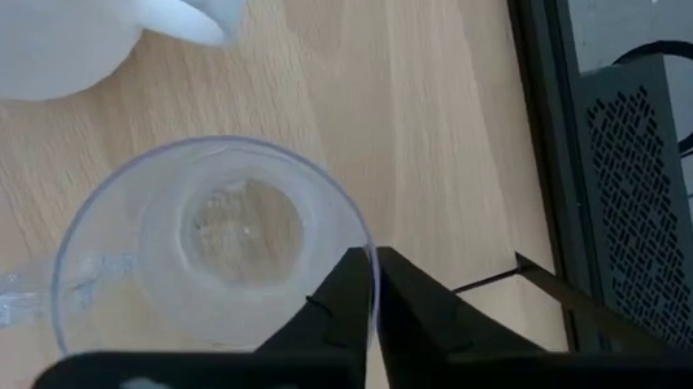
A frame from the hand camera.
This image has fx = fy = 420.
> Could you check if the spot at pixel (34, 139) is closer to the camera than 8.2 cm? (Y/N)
N
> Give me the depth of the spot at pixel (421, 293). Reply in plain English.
By my estimate, the spot at pixel (421, 293) is 7.7 cm from the camera.
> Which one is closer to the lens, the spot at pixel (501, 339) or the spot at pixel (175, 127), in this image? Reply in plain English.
Between the spot at pixel (501, 339) and the spot at pixel (175, 127), the one closer to the camera is the spot at pixel (501, 339).
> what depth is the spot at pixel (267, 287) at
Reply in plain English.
Seen from the camera, the spot at pixel (267, 287) lies at a depth of 17.5 cm.
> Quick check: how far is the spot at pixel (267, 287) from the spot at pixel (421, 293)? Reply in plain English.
Going straight from the spot at pixel (267, 287) to the spot at pixel (421, 293) covers 11.0 cm.
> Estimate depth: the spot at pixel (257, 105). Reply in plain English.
The depth of the spot at pixel (257, 105) is 16.6 cm.
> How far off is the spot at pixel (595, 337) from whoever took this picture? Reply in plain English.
The camera sees the spot at pixel (595, 337) at a depth of 23.4 cm.
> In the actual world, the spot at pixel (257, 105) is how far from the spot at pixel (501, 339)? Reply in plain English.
The distance of the spot at pixel (257, 105) from the spot at pixel (501, 339) is about 13.2 cm.
